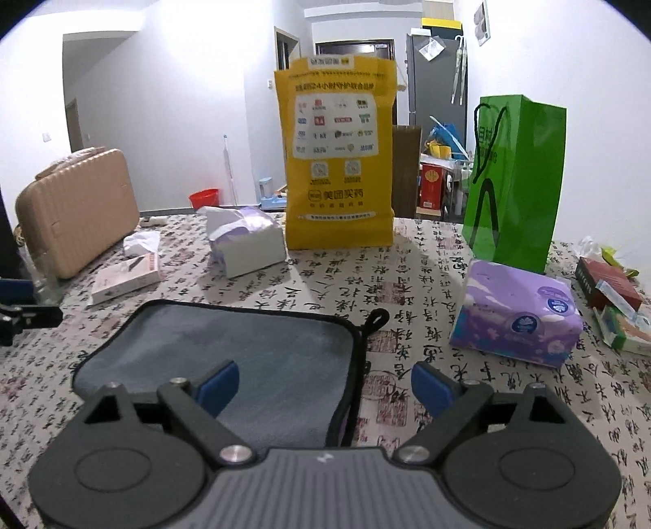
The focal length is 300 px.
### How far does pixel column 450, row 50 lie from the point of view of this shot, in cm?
Roughly 190.2 centimetres.

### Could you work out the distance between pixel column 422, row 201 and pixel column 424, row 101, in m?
Close to 1.370 metres.

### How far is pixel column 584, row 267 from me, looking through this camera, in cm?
Roughly 35.5 centimetres from the viewpoint.

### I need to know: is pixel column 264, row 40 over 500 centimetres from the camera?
No.

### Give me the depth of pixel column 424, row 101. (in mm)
It's about 2288 millimetres away.

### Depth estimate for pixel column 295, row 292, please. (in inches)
That's 15.5 inches.

